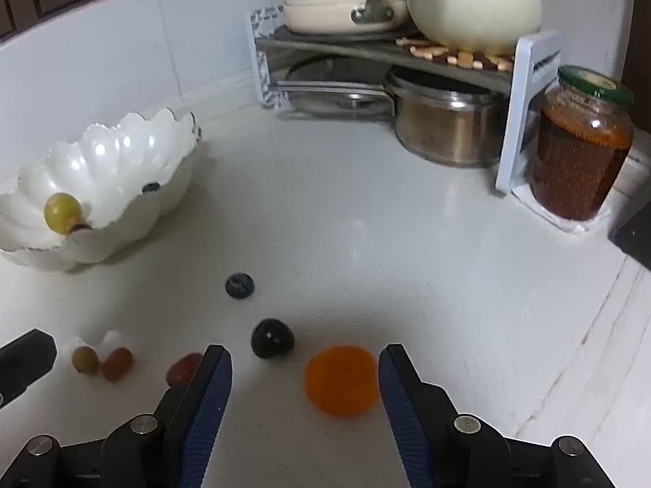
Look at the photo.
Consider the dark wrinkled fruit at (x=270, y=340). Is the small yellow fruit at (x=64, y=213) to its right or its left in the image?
left
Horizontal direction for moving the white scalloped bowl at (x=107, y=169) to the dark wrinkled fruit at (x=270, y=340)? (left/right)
right
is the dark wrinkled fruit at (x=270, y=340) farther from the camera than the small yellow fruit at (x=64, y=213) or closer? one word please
closer
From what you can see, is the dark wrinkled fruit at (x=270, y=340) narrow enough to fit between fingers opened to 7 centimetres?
yes
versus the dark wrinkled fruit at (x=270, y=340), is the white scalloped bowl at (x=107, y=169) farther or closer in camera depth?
farther
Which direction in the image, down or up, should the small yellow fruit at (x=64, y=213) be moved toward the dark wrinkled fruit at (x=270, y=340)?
down
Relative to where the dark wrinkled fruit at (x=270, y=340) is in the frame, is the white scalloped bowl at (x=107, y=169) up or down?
up
